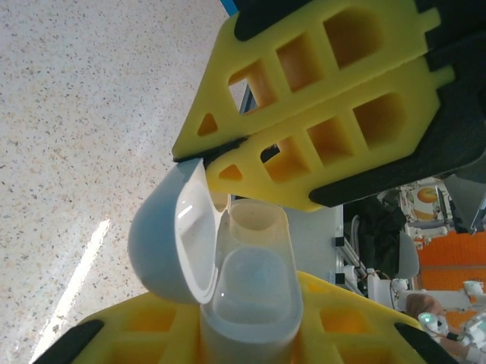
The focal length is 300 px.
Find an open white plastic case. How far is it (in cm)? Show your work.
Location: (250, 299)
Edge pixels: (159, 184), (292, 340)
Span in the image = sqrt((292 - 159)^2 + (340 - 184)^2) = 205 px
Actual span: about 4.1 cm
Distance from the camera = focal length * actual span / span in the image = 300 * 4.1 / 205 = 6.0 cm
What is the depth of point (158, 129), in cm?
35.3
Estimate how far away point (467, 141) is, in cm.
6.2
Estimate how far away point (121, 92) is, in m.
0.317
